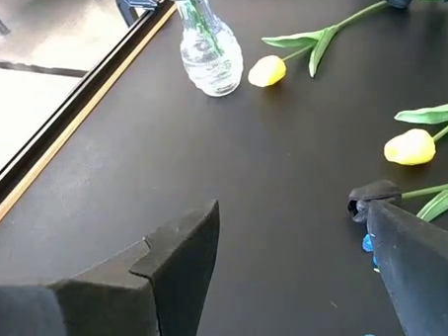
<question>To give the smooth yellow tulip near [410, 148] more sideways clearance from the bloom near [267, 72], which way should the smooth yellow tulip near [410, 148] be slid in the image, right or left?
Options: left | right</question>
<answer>right</answer>
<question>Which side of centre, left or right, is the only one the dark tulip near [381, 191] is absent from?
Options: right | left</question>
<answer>left</answer>
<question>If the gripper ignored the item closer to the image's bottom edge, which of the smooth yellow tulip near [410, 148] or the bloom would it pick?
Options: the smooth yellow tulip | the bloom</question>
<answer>the bloom</answer>
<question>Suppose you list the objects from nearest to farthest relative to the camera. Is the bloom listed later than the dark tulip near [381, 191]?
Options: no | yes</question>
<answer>yes</answer>
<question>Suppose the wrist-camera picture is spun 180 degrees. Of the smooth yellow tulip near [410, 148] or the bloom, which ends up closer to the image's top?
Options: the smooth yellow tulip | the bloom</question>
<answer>the smooth yellow tulip</answer>
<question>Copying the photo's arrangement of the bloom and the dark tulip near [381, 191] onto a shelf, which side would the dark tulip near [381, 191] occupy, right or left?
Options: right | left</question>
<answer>right</answer>
